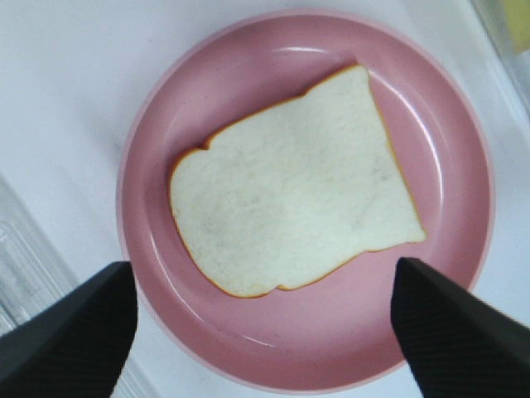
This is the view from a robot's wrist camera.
**Please check if the bread slice's width goes beyond 10 inches.**
nope

**Depth reading at the bread slice?**
8.8 inches

